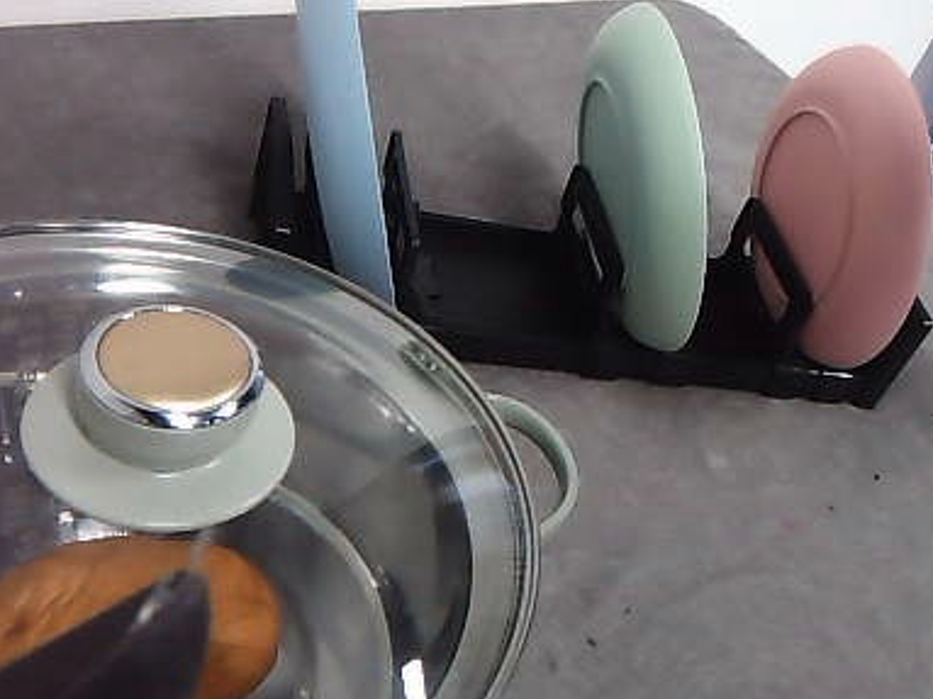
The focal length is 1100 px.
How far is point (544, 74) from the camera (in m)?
0.940
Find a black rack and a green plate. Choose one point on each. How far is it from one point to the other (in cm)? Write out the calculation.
Black rack: pixel (520, 295), depth: about 68.3 cm
Green plate: pixel (639, 135), depth: about 56.4 cm
Offset in the image plane: about 10.7 cm
Depth offset = 68.3 - 56.4 = 11.9 cm
Straight-line distance = sqrt(offset in the image plane^2 + depth offset^2) = sqrt(10.7^2 + 11.9^2) = 16.0 cm
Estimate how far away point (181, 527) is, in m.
0.294
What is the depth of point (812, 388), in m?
0.717
